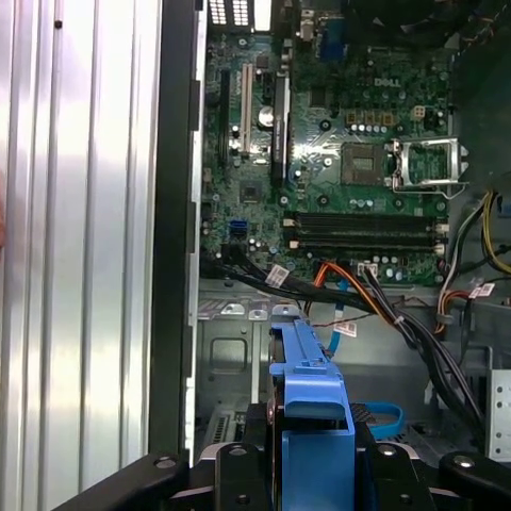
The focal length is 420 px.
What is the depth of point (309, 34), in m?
0.39
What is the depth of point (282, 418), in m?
0.12
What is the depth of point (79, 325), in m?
0.42
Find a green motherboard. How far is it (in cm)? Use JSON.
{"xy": [333, 208], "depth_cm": 41.6}
